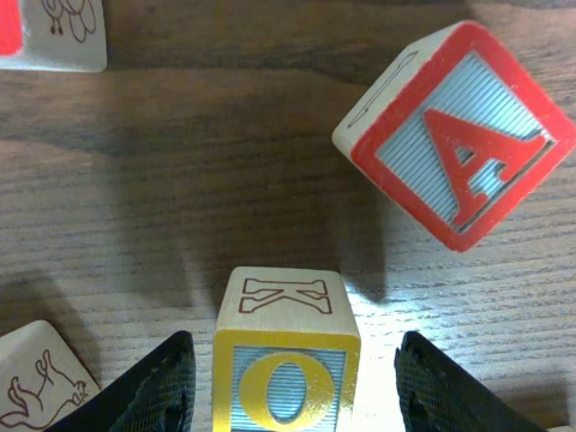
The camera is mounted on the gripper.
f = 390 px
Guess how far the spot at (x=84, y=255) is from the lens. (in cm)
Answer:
about 10.4cm
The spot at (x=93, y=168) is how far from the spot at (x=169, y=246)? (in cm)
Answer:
about 2.7cm
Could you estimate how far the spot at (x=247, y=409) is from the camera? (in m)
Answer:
about 0.081m
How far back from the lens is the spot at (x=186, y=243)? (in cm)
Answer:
about 10.3cm
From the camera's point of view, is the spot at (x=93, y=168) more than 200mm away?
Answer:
no
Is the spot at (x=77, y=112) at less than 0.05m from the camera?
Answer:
no
